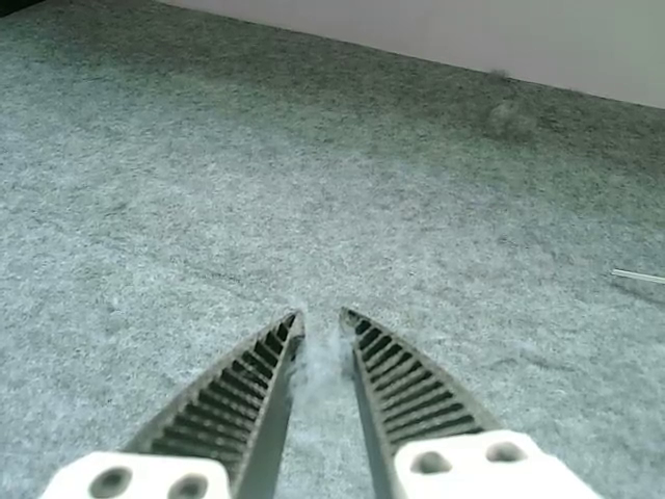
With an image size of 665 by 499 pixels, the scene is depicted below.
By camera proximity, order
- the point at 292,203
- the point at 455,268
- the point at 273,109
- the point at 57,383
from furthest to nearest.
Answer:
the point at 273,109, the point at 292,203, the point at 455,268, the point at 57,383

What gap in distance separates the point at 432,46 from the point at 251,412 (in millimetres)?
413

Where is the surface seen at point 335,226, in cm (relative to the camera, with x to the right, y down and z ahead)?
(0.1, -1.5, 27.9)

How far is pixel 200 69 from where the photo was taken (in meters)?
0.397

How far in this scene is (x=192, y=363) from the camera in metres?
0.214

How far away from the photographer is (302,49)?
432mm

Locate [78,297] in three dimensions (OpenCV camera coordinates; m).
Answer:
(-0.127, 0.024, 0.235)

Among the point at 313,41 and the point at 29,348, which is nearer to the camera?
the point at 29,348

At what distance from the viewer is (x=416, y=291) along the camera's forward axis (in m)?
0.249

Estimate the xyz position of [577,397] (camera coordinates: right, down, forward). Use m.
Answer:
(0.111, 0.067, 0.213)

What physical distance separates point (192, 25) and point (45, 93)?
0.522 ft

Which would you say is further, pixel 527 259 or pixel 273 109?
pixel 273 109

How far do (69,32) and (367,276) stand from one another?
38.0 cm

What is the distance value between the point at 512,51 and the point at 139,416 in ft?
1.298

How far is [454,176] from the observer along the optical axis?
0.317 metres

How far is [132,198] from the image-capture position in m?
0.286

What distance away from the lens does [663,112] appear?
0.387 metres

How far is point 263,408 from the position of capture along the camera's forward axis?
0.093 m

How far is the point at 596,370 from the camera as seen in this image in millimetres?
223

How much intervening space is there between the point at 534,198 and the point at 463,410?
25.1 centimetres

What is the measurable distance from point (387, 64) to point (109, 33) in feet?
0.841

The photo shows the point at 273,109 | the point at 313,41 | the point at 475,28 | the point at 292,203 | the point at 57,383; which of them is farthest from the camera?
the point at 313,41
